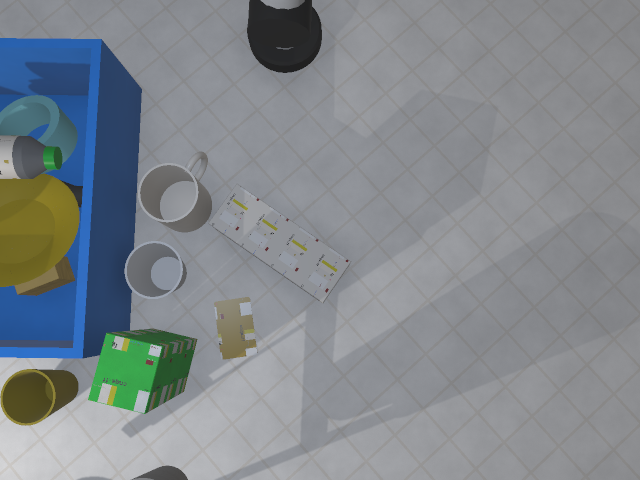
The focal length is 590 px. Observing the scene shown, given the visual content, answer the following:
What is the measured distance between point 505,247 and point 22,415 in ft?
2.35

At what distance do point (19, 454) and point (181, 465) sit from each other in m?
0.23

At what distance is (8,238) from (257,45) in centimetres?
44.9

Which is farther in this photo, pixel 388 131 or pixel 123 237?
pixel 388 131

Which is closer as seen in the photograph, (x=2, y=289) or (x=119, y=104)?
(x=119, y=104)

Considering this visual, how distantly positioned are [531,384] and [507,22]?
0.56m

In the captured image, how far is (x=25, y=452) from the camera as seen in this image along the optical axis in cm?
85.8

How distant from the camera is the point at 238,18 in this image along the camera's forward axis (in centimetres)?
93.7

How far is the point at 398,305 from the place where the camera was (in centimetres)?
88.1

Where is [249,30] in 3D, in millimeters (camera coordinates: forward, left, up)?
(808, 96, 285)

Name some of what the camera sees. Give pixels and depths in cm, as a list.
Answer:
- box [279,243]: 82.1 cm
- card [235,328]: 87.7 cm

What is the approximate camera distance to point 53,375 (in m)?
0.79

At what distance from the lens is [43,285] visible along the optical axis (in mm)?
834

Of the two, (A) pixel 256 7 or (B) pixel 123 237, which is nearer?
(A) pixel 256 7

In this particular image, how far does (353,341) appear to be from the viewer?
34.45 inches

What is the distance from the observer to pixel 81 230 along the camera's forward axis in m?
0.72

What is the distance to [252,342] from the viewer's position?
34.44 inches

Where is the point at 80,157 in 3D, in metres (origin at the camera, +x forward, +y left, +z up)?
(0.908, 0.367, 0.126)
